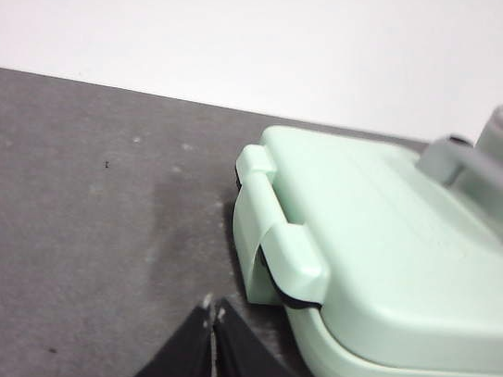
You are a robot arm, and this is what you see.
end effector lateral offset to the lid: Right: 111 mm.
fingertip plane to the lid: 123 mm.
